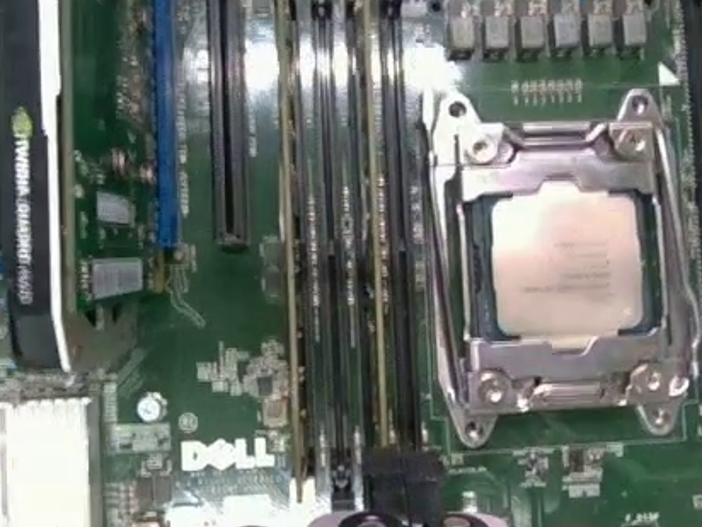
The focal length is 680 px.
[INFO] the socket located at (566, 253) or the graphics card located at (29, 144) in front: the graphics card
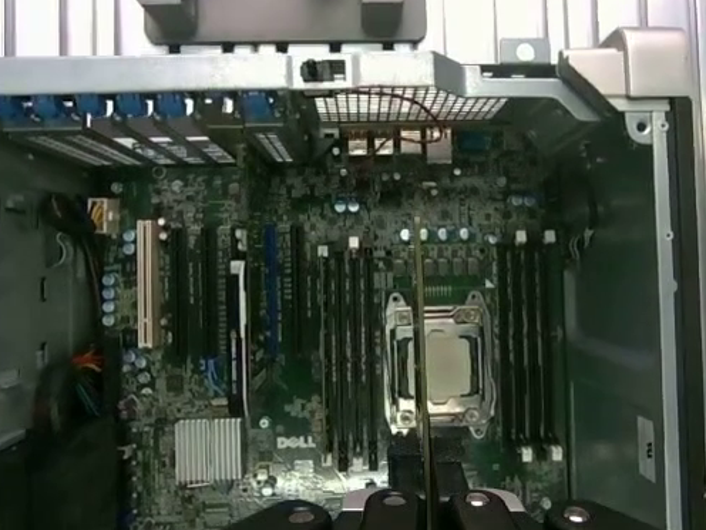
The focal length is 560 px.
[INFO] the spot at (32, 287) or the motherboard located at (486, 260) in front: the spot at (32, 287)
